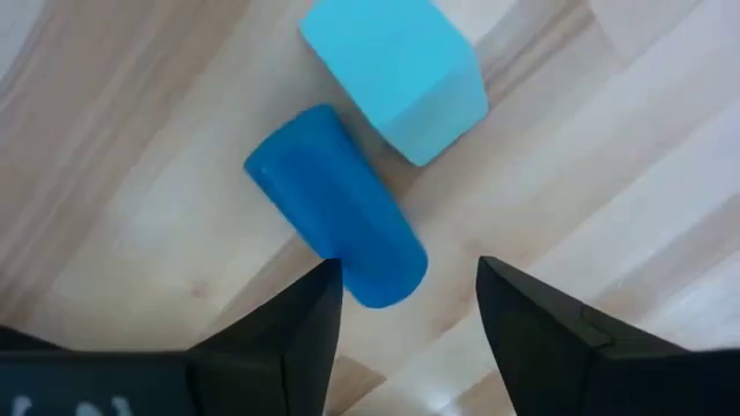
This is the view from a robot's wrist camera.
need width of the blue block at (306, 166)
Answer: 2.8 centimeters
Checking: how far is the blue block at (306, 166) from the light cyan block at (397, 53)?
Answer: 3.8 centimeters
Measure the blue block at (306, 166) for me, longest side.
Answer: 6.4 centimeters
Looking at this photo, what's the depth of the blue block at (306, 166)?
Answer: 10.1 centimeters
